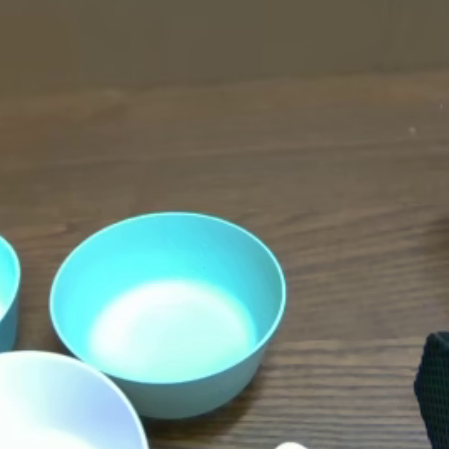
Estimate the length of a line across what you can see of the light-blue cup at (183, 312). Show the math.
Actual size ≈ 11.6 cm
Endpoints: (97, 234), (253, 375)
Apparent size = √((253 - 97)² + (375 - 234)²) = 210 px
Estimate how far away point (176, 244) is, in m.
0.329
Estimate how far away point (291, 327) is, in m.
0.306
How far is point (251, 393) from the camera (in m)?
0.273
